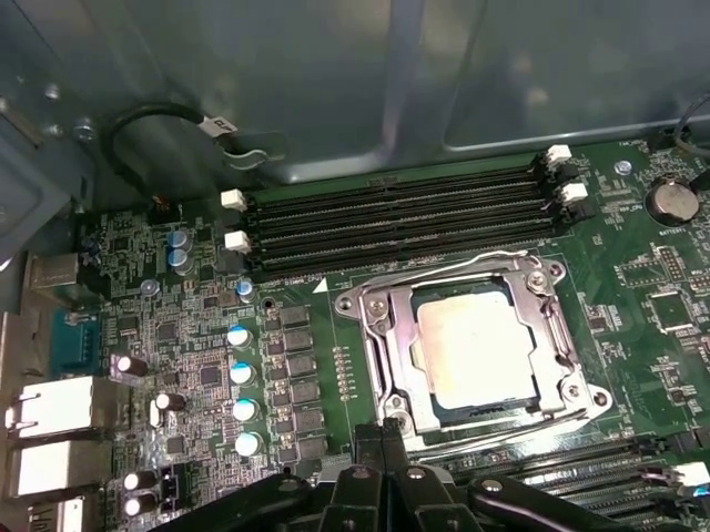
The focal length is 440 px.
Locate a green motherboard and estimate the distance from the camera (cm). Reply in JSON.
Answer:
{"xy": [621, 249], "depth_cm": 19.9}

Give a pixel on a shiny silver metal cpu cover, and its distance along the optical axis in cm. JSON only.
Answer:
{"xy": [406, 350], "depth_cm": 17.5}

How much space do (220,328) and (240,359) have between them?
16 mm

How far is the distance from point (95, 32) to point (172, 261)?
8.8cm

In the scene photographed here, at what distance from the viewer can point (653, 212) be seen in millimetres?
204

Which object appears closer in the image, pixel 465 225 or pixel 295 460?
pixel 295 460

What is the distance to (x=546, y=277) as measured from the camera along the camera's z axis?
18.8 cm

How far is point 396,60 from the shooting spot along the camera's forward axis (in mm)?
155

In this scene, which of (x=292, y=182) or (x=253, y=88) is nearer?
(x=253, y=88)

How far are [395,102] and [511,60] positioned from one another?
4.5 cm

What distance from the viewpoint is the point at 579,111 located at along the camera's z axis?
0.647 feet

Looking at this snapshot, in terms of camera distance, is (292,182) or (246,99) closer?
(246,99)

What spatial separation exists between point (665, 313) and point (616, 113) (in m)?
0.094

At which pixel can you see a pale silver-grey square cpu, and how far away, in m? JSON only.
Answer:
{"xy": [474, 346], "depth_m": 0.174}

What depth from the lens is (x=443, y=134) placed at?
0.197 metres

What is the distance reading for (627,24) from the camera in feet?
0.508

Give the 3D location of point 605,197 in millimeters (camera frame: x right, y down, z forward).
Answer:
(121, -35, 209)

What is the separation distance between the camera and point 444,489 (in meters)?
0.100

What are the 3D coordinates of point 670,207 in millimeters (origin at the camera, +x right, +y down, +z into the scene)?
(146, -29, 200)

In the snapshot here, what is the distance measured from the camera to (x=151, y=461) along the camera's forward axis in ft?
0.538
